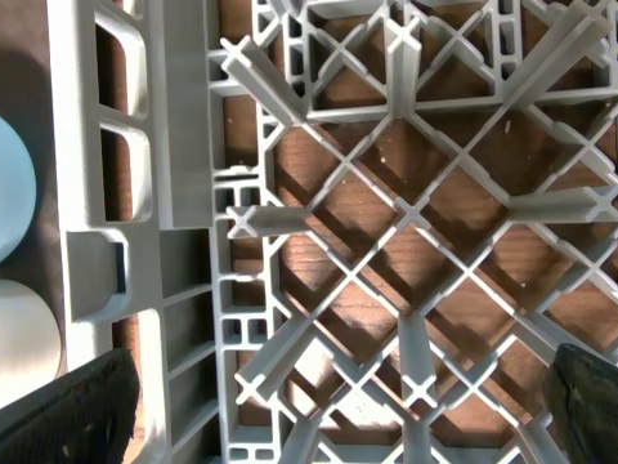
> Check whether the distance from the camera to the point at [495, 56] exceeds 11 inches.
No.
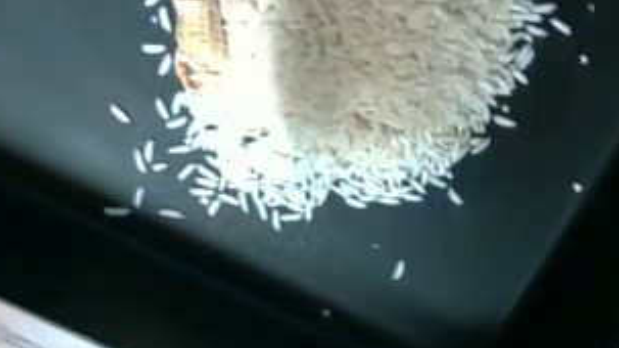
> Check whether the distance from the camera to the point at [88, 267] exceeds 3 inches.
Yes.
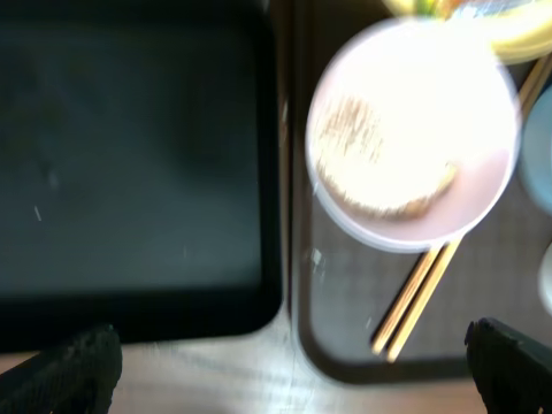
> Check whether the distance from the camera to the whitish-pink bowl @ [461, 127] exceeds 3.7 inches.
Yes.
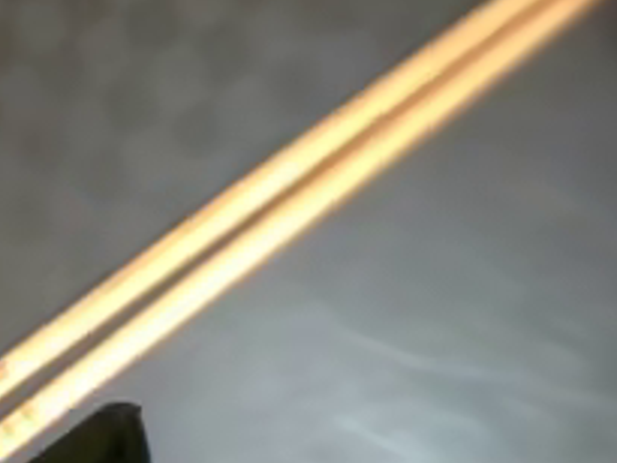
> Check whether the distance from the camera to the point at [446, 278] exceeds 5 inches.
Yes.
